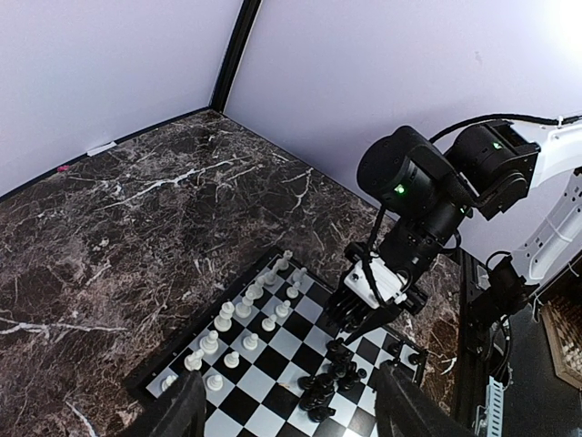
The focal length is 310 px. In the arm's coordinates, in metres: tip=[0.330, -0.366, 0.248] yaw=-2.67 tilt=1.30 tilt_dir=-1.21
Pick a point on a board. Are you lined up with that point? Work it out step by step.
Board: at (255, 404)
Going straight down, the gripper lands: below the image
Error right in the image ≈ 0.047 m
Error up in the image ≈ 0.056 m
Image right, in the arm's axes = (cos(yaw), sin(yaw)) = (cos(-2.67), sin(-2.67)) = (-0.891, -0.454)
Image up, in the arm's axes = (-sin(yaw), cos(yaw)) = (0.454, -0.891)
Move = error right · image right + error up · image up = 0.047 · (-0.891, -0.454) + 0.056 · (0.454, -0.891) = (-0.016, -0.071) m
Target = tip + move = (0.330, -0.366) + (-0.016, -0.071) = (0.314, -0.437) m
Distance to move = √((-0.016)² + (-0.071)²) = 0.073 m
Lined up (within 0.02 m)? 0.073 ≥ 0.02, so no
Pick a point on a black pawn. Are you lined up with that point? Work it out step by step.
Black pawn: at (318, 414)
Going straight down, the gripper lands: below the image
Error right in the image ≈ 0.114 m
Error up in the image ≈ 0.049 m
Image right, in the arm's axes = (cos(yaw), sin(yaw)) = (cos(-2.67), sin(-2.67)) = (-0.891, -0.454)
Image up, in the arm's axes = (-sin(yaw), cos(yaw)) = (0.454, -0.891)
Move = error right · image right + error up · image up = 0.114 · (-0.891, -0.454) + 0.049 · (0.454, -0.891) = (-0.079, -0.095) m
Target = tip + move = (0.330, -0.366) + (-0.079, -0.095) = (0.251, -0.461) m
Distance to move = √((-0.079)² + (-0.095)²) = 0.124 m
Lined up (within 0.02 m)? 0.124 ≥ 0.02, so no
